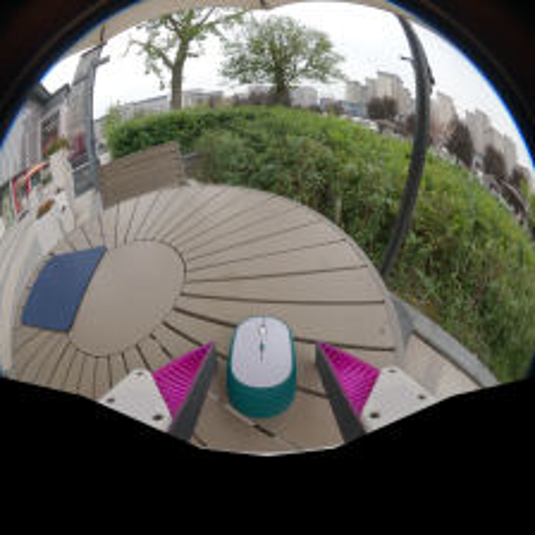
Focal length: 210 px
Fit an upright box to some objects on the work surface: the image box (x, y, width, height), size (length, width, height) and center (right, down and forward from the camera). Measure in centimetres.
1. teal and white computer mouse: [227, 315, 69, 103], [9.6, 5.6, 3.1], [-0.4, 8.8, 17.2] cm

